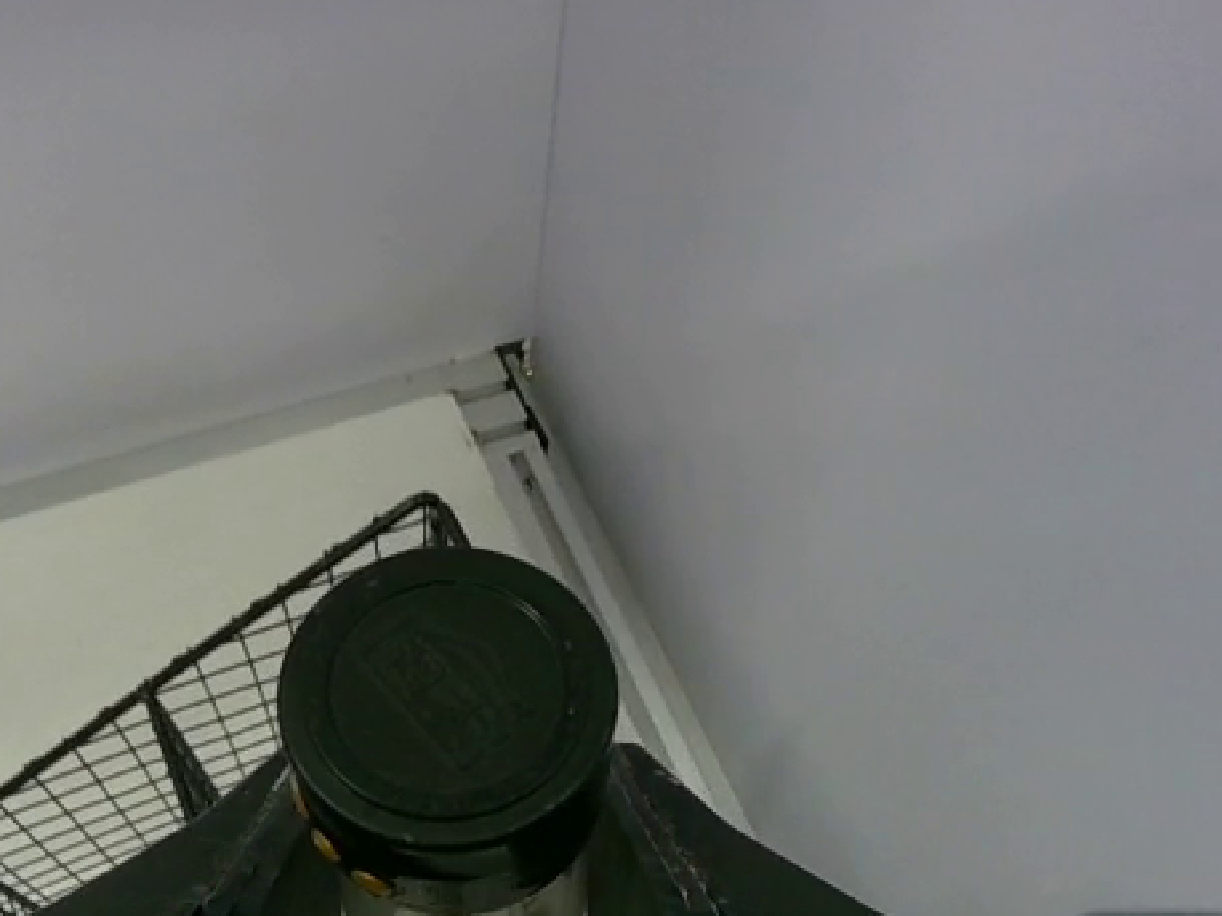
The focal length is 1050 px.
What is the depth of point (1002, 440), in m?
0.28
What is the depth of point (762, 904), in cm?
8.4
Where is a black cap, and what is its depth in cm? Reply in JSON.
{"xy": [451, 688], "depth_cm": 9.5}
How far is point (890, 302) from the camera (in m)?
0.31
